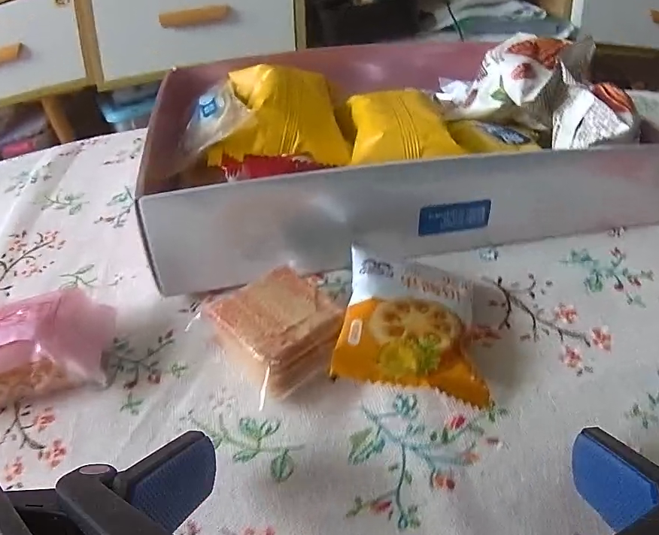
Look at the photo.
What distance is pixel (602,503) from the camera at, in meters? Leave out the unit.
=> 0.107
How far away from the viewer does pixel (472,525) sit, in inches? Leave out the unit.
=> 5.4
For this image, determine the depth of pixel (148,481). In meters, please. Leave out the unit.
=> 0.104
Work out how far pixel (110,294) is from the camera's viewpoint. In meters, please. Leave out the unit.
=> 0.238
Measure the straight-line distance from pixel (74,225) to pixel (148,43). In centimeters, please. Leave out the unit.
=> 76.4
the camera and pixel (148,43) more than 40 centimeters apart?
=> yes
